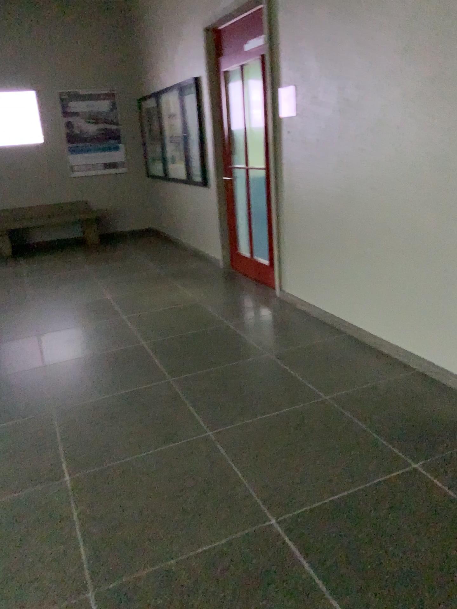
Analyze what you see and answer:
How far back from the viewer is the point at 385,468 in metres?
2.14

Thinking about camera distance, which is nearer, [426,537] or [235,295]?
[426,537]

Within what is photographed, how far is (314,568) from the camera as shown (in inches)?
66.4

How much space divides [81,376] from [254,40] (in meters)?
3.02

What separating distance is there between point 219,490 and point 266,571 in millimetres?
456

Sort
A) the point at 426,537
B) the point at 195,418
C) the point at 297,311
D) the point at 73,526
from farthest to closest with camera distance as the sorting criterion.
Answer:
the point at 297,311
the point at 195,418
the point at 73,526
the point at 426,537

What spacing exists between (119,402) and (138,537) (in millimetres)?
1087

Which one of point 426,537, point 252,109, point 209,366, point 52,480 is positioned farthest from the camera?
point 252,109

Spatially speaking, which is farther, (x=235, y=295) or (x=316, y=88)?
(x=235, y=295)

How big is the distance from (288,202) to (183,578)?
9.90 feet

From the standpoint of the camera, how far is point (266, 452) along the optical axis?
7.63 ft

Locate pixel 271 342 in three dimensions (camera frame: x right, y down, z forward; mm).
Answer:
(307, 314, 3520)

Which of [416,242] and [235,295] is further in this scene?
[235,295]

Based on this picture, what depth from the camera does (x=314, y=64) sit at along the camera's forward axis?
339 centimetres

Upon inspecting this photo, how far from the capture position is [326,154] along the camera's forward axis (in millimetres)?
3457

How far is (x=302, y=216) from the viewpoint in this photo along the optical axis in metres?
3.90

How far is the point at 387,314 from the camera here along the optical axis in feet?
10.4

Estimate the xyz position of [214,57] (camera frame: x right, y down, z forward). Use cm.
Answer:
(-13, -237, 495)

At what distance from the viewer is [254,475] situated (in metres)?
2.17

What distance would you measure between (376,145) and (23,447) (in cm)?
256

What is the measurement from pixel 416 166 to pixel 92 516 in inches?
91.5

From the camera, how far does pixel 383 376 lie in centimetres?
294

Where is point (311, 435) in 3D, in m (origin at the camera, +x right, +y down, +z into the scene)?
(0.41, 0.66, 2.43)
